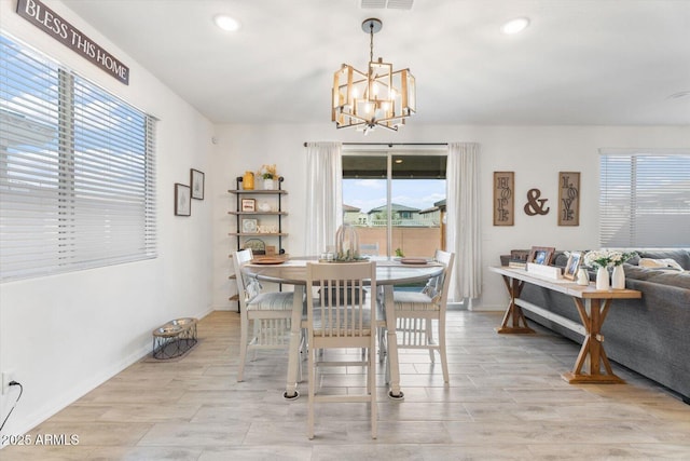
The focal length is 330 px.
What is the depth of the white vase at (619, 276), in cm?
241.8
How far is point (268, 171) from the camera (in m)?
4.418
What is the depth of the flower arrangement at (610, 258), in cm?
241.6
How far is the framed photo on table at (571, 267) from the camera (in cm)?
284.4
